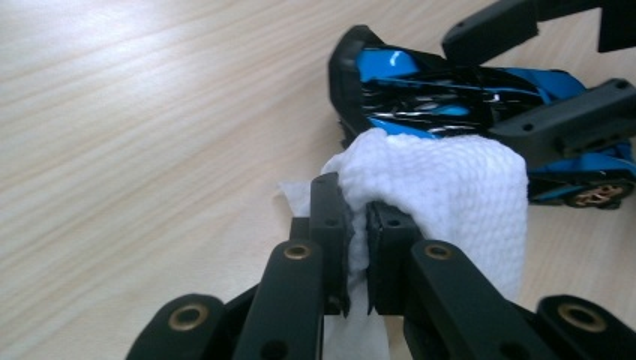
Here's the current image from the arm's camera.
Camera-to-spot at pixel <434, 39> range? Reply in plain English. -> The depth is 207 mm.
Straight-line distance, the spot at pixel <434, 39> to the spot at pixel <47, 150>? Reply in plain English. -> About 212 mm.
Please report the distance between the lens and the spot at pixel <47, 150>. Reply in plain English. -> Somewhere near 124 mm.
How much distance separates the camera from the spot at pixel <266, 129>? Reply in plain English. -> 146 mm from the camera.
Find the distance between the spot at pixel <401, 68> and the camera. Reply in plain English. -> About 140 mm from the camera.
